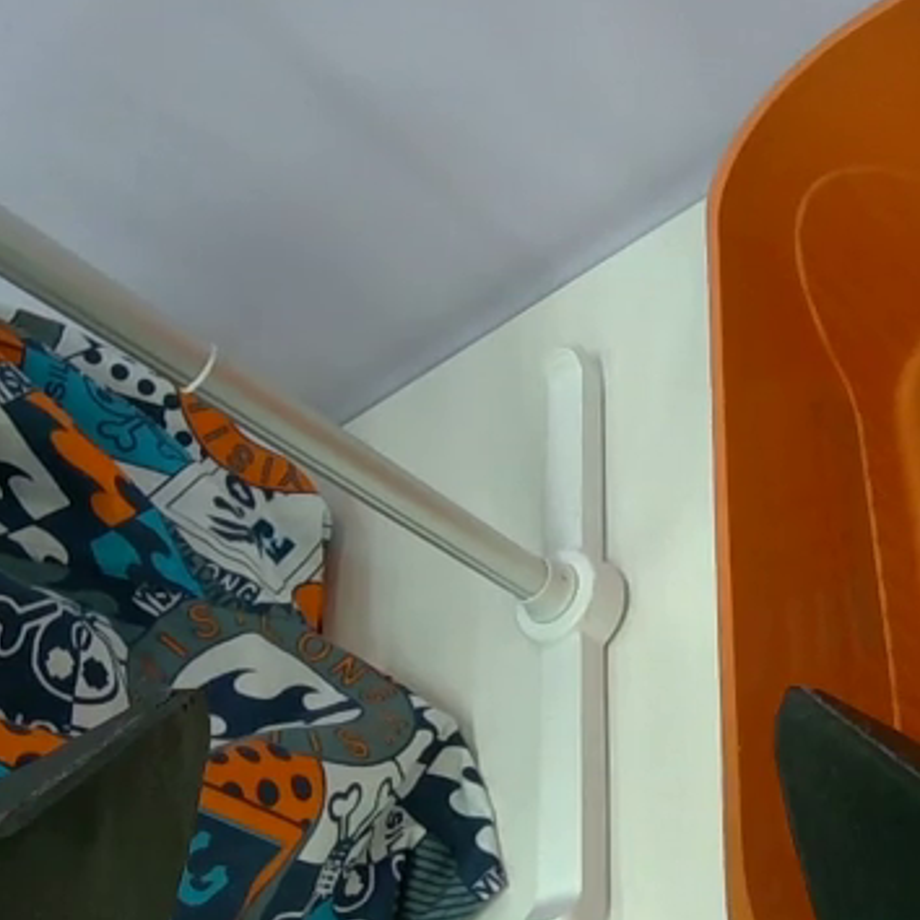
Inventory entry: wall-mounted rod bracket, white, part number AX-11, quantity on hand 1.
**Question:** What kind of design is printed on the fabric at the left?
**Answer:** The fabric bears a busy print of lettering, skulls, bones, dots and wave-like shapes.

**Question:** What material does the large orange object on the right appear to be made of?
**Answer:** Plastic

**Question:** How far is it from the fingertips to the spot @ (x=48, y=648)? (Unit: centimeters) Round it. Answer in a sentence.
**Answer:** Distance from the claw tips to the spot @ (x=48, y=648) is estimated at 36 centimeters.

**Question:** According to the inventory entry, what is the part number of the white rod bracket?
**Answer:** The part number of the white rod bracket is AX-11.

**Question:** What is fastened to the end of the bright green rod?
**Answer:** The rod is pale, not green; a white bracket holds its end.

